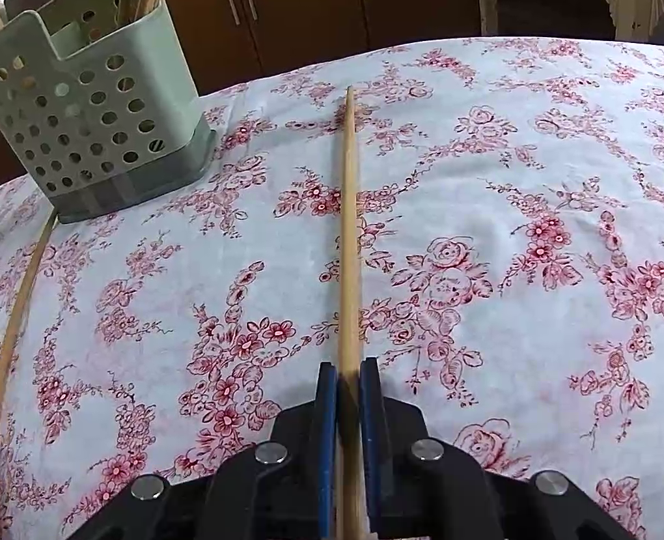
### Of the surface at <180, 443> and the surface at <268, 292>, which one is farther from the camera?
The surface at <268, 292>.

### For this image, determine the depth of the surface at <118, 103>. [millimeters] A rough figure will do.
181 mm.

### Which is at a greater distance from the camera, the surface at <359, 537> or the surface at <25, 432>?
The surface at <25, 432>.

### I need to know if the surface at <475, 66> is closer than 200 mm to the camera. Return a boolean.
False

